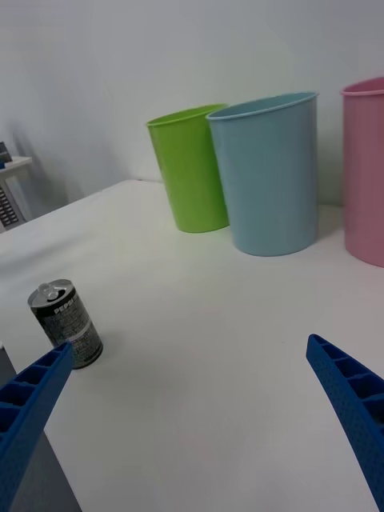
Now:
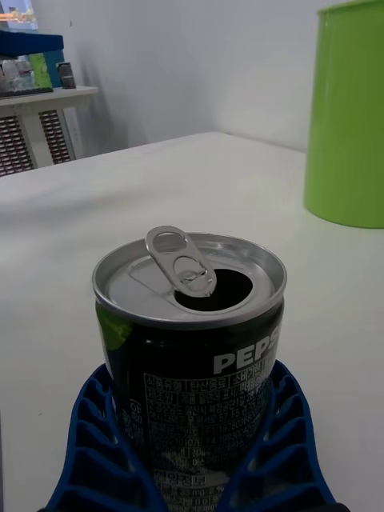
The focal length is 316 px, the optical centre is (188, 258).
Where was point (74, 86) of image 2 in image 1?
[10, 160]
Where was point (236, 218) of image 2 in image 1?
[134, 242]
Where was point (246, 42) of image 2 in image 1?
[133, 118]
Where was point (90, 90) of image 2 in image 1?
[25, 160]
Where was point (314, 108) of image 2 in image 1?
[159, 170]
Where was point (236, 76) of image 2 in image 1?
[133, 140]
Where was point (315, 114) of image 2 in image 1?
[161, 173]
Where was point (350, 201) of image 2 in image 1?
[192, 218]
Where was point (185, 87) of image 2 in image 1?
[101, 150]
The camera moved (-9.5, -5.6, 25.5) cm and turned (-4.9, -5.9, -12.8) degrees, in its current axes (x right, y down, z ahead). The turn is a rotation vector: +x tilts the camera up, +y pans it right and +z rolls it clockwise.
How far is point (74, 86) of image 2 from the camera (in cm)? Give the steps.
In image 1: (10, 160)
Lens distortion: small
Without the rotation = (10, 160) rotated by (4.9, 5.9, 12.8) degrees = (73, 102)
Shift in y = 102 − 86 = 16 px
Pixels from centre = 102 − 258 = -156 px
Depth = (focal length × move down − pixels from centre × move ahead) / shift = (316 × (-5.6) − (-156) × 25.5) / 16 = (-1769.6 − (-3978)) / 16 = 2208.4 / 16 = 138.0 cm
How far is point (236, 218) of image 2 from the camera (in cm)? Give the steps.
In image 1: (134, 242)
Lens distortion: small
Without the rotation = (134, 242) rotated by (4.9, 5.9, 12.8) degrees = (174, 207)
Shift in x = 174 − 236 = -62 px
Pixels from centre = 174 − 188 = -14 px
Depth = (focal length × move right − pixels from centre × move ahead) / shift = (316 × (-9.5) − (-14) × 25.5) / (-62) = (-3002 − (-357)) / (-62) = -2645 / (-62) = 42.7 cm
